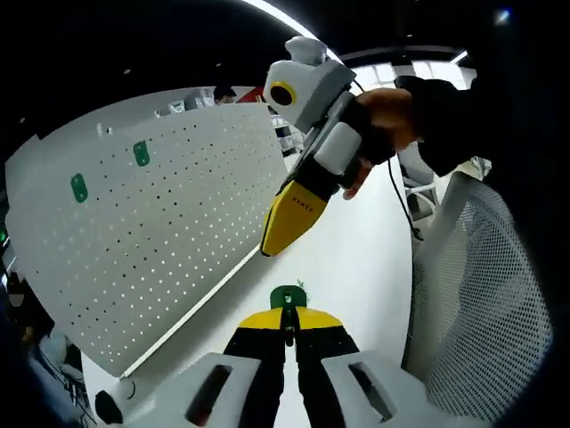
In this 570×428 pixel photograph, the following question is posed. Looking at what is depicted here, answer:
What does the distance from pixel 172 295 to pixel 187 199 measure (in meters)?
0.187

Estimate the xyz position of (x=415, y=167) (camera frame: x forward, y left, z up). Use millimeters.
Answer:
(1023, -873, 355)

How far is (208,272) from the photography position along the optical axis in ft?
1.187

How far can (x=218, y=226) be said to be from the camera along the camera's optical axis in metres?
0.385

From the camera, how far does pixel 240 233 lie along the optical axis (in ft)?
1.438

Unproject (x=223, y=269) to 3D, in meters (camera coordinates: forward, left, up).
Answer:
(0.392, 0.140, -0.111)

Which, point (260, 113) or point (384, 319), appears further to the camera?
point (260, 113)

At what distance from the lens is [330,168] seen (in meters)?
0.110

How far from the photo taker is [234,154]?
0.413 meters

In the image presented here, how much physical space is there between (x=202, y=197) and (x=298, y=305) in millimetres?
313

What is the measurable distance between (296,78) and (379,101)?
7.2cm

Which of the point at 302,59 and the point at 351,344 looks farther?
the point at 302,59

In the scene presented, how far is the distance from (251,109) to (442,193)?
3.580ft

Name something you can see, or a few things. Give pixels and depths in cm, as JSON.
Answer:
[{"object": "pegboard", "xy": [178, 223], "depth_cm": 30.8}, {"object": "table", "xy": [356, 267], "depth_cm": 32.6}, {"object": "green hook", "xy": [287, 296], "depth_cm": 11.6}]

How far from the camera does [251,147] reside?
0.458 meters

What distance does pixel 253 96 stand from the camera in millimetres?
3835

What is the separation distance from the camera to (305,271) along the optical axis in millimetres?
362

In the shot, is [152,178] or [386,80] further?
[386,80]
